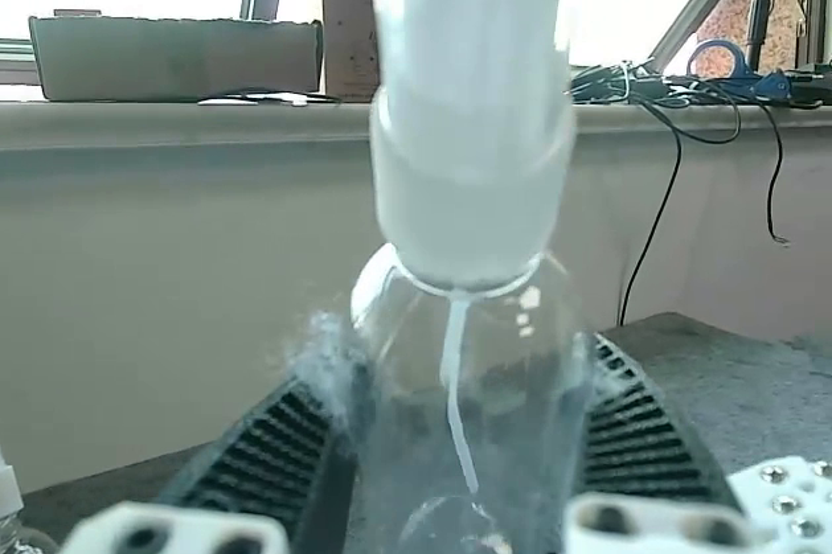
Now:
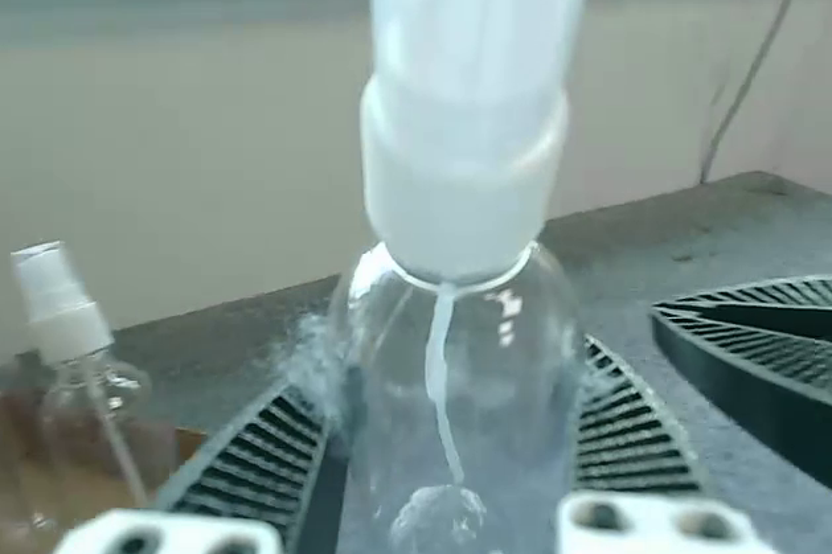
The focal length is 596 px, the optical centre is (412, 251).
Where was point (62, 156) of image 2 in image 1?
out of view
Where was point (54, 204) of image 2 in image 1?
out of view
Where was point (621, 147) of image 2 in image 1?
hidden
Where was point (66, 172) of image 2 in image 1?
out of view
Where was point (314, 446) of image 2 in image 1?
on the gripper
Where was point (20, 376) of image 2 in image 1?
out of view
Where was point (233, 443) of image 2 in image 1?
on the gripper
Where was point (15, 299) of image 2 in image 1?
out of view
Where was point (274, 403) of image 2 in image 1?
on the gripper
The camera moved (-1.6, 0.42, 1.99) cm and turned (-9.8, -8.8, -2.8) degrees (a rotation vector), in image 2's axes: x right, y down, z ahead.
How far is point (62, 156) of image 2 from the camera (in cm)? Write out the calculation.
In image 1: out of view, so can't triangulate
Depth ~ 40.0 cm
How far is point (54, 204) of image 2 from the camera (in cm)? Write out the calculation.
In image 1: out of view, so can't triangulate
Depth ~ 40.7 cm
